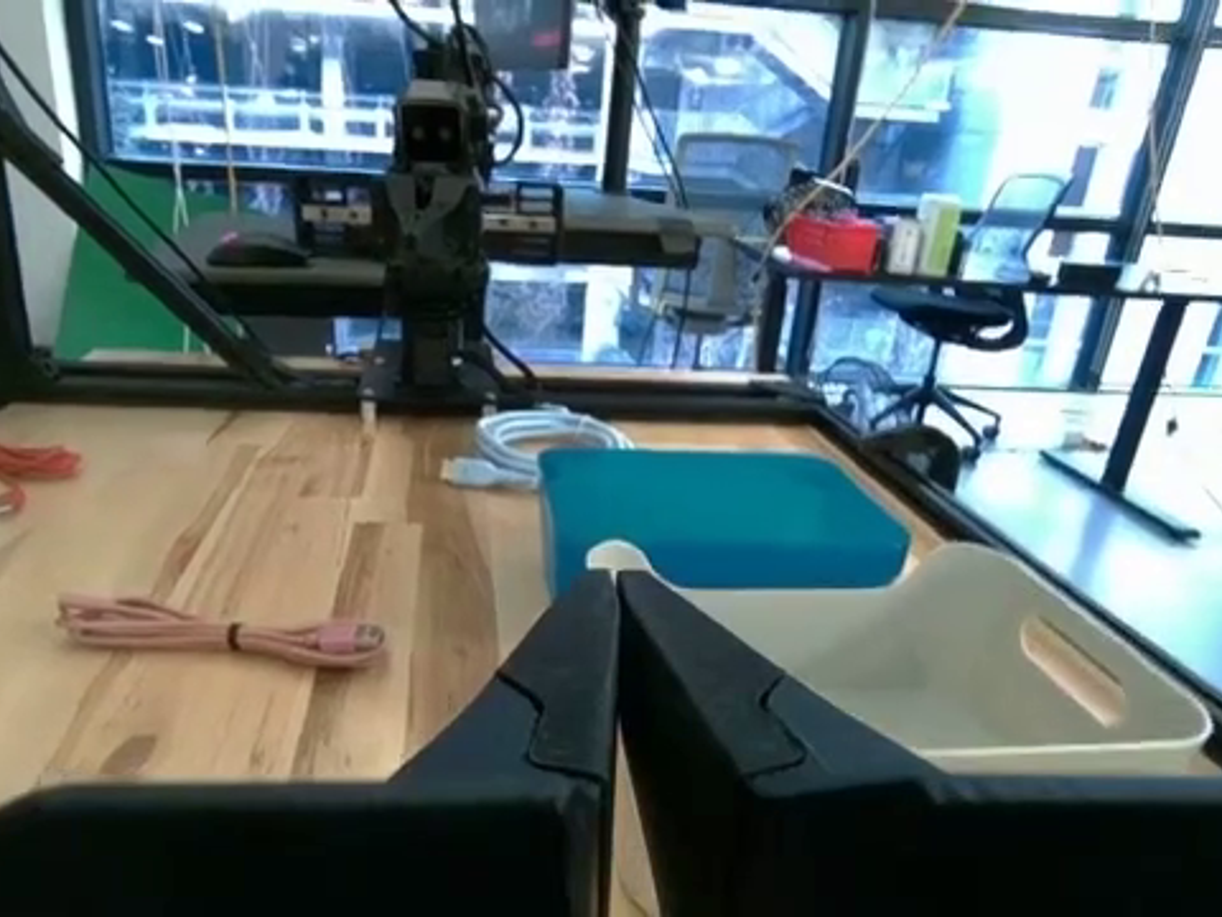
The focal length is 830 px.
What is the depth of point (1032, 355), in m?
3.925
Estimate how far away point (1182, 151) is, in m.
3.706
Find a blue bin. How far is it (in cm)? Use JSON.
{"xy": [709, 495], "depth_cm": 51.0}
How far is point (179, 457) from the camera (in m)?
0.619
